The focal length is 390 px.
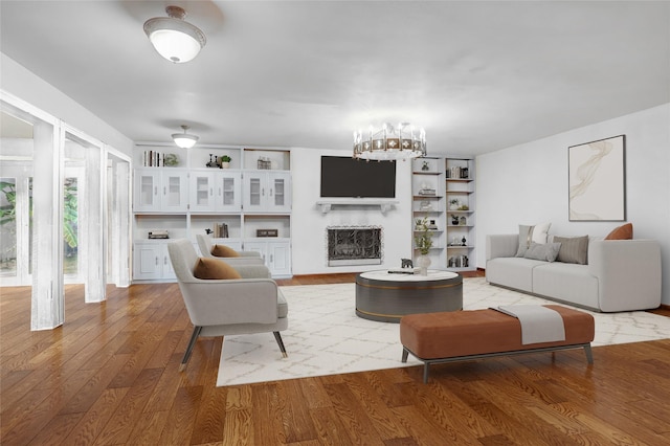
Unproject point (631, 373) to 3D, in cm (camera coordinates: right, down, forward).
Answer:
(213, 108, 283)

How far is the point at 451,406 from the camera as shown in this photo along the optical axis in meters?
2.33

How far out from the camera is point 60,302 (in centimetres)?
426

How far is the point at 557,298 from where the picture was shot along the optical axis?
5.23 metres

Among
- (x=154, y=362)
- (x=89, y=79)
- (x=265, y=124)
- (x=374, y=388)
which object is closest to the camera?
(x=374, y=388)

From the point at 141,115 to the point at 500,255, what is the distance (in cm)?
601

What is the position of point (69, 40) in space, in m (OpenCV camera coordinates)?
(-2.11, -1.45, 3.13)

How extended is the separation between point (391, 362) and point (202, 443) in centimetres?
155

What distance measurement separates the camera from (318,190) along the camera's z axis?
8.01 m

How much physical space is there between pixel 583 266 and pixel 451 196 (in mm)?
4033

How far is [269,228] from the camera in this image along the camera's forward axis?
26.0 feet

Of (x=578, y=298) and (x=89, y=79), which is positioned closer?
(x=89, y=79)

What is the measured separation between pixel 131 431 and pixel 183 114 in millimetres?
4347

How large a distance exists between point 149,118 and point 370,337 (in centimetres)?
437

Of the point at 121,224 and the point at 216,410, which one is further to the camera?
the point at 121,224

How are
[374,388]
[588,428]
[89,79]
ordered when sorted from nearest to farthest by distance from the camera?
[588,428], [374,388], [89,79]

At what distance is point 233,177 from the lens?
7.51 metres

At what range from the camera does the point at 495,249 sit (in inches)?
265

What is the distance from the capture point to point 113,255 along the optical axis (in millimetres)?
6762

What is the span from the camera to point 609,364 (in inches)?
118

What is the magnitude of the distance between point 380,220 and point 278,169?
7.80 feet

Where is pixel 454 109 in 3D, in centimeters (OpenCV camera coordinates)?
(154, -146, 507)

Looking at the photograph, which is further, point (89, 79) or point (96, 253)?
point (96, 253)
